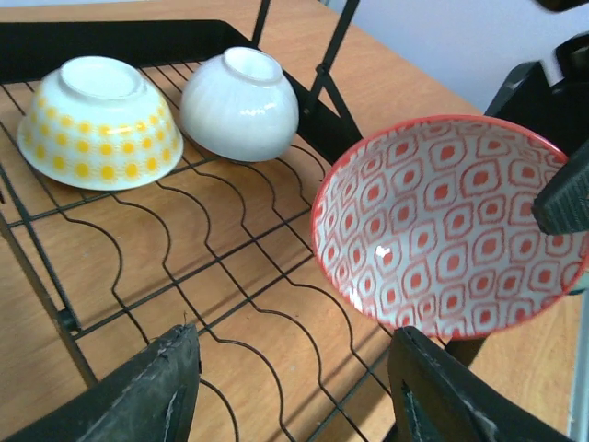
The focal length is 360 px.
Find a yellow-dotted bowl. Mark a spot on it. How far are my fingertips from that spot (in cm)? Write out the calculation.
Where the fingertips would meet: pixel (293, 346), depth ≈ 9.5 cm
Yellow-dotted bowl: pixel (97, 121), depth ≈ 24.5 cm
Ahead = object depth - fingertip depth = 24.5 - 9.5 = 15.0 cm
Right of the fingertips ≈ -13.4 cm
Down from the fingertips ≈ -10.0 cm
Straight-line distance = √(ahead² + right² + down²) = √(15.0² + (-13.4)² + (-10.0)²) = 22.5 cm
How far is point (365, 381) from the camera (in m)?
0.263
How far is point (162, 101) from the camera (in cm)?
28.6
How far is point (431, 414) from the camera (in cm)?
7.4
